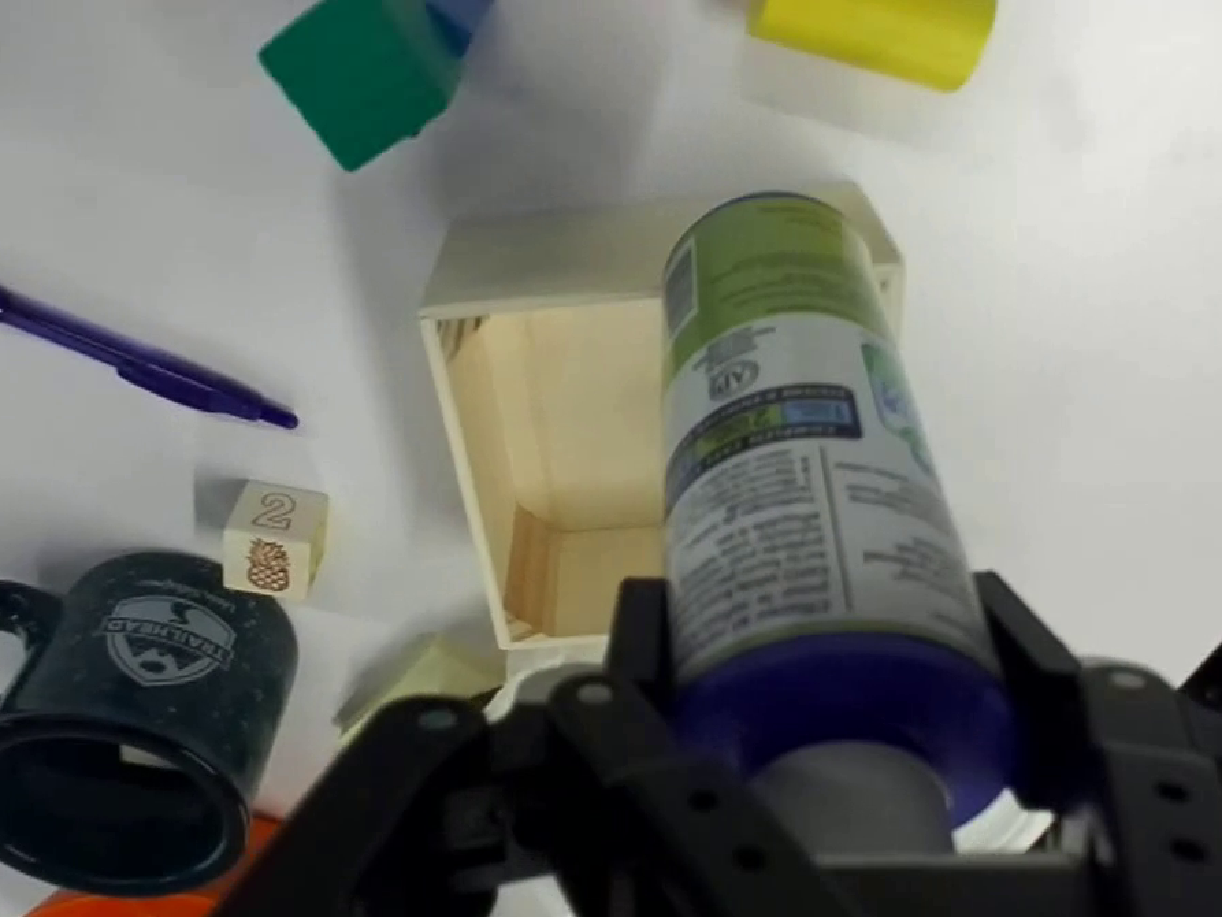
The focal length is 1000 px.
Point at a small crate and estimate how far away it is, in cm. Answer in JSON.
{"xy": [541, 303], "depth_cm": 26.3}
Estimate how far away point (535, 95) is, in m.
0.292
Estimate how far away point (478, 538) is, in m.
0.314
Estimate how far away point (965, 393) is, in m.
0.356
